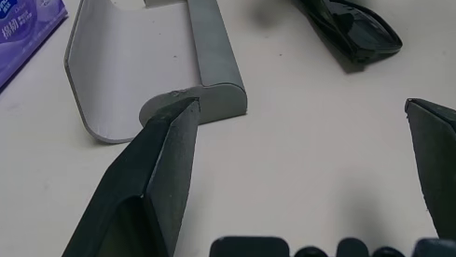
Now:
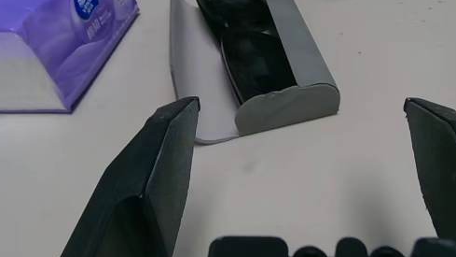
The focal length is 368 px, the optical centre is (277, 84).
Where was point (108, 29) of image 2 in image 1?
[28, 30]
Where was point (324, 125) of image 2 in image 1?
[232, 124]
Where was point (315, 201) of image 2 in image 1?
[212, 195]
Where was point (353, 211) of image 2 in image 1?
[246, 204]
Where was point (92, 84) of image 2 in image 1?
[7, 85]
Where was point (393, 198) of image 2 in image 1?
[285, 191]
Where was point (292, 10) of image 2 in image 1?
[212, 15]
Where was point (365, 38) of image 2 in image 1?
[282, 44]
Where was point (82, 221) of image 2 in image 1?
on the gripper
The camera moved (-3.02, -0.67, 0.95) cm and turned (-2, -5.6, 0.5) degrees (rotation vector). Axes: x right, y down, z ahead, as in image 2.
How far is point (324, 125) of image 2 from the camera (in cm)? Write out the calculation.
In image 1: (232, 124)
Lens distortion: small
With the camera's turn undone = (232, 124) rotated by (2, 5.6, -0.5) degrees = (269, 111)
Disparity in x = 269 − 324 = -55 px
Pixels from centre = 269 − 277 = -8 px
Depth = (focal length × move right − pixels from centre × move ahead) ÷ disparity = (368 × (-3.02) − (-8) × 0.95) ÷ (-55) = (-1111.36 − (-7.6)) ÷ (-55) = -1103.76 ÷ (-55) = 20.1 cm
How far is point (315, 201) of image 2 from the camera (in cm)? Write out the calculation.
In image 1: (212, 195)
Lens distortion: small
With the camera's turn undone = (212, 195) rotated by (2, 5.6, -0.5) degrees = (250, 180)
Disparity in x = 250 − 315 = -65 px
Pixels from centre = 250 − 277 = -27 px
Depth = (focal length × move right − pixels from centre × move ahead) ÷ disparity = (368 × (-3.02) − (-27) × 0.95) ÷ (-65) = (-1111.36 − (-25.65)) ÷ (-65) = -1085.71 ÷ (-65) = 16.7 cm
